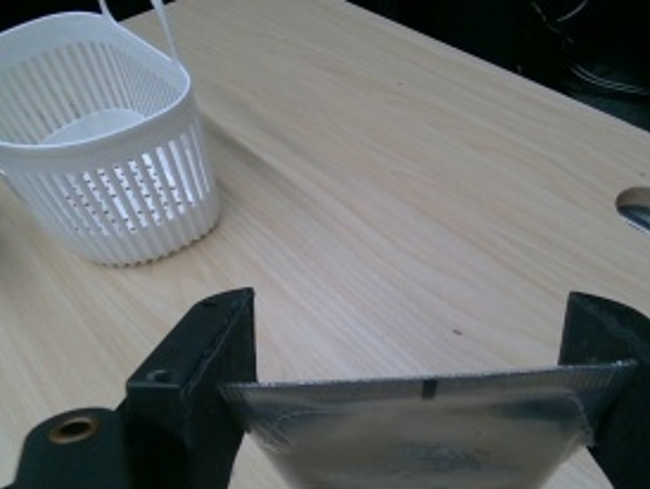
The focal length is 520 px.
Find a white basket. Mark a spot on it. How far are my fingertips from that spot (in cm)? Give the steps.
Where the fingertips would meet: at (398, 314), depth ≈ 11.2 cm
White basket: at (69, 98), depth ≈ 38.2 cm
Ahead = object depth − fingertip depth = 38.2 − 11.2 = 27.0 cm
Right of the fingertips ≈ -22.3 cm
Down from the fingertips ≈ -14.5 cm
Distance = √(ahead² + right² + down²) = √(27.0² + (-22.3)² + (-14.5)²) = 37.9 cm
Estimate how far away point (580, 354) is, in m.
0.096
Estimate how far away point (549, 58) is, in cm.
158.4
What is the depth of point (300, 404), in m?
0.068
